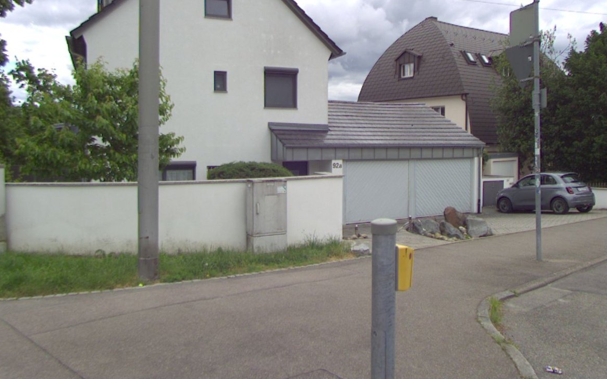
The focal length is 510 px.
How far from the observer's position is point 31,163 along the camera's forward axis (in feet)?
32.2

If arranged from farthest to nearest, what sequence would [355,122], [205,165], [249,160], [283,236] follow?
1. [355,122]
2. [205,165]
3. [249,160]
4. [283,236]

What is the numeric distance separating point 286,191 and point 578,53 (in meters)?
21.2

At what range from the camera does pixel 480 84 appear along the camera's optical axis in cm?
2948

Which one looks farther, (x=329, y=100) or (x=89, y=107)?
(x=329, y=100)

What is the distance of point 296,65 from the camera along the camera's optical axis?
17.2 meters

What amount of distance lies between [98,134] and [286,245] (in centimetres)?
451

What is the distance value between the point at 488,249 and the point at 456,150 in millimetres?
10834

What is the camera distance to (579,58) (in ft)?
75.8

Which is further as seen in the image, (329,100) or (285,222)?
(329,100)

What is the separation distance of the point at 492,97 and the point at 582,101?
435 cm

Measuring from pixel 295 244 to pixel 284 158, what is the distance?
7.71 meters

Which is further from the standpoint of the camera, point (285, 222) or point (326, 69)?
point (326, 69)

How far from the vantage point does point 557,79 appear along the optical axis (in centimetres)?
2578

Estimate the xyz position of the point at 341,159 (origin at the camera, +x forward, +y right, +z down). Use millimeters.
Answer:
(17029, 1266, -957)

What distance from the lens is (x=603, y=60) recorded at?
885 inches

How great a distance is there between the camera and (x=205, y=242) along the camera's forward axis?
819cm

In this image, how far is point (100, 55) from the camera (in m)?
10.3

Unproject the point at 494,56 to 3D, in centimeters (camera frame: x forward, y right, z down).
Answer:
(2707, 1017, -681)

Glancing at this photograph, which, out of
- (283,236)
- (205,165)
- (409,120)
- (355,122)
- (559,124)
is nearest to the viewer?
(283,236)

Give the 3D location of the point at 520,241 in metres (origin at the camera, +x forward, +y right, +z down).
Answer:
(10.24, 4.29, 0.98)

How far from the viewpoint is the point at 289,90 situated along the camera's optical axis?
17.3 meters

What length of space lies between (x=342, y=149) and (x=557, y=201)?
26.8 ft
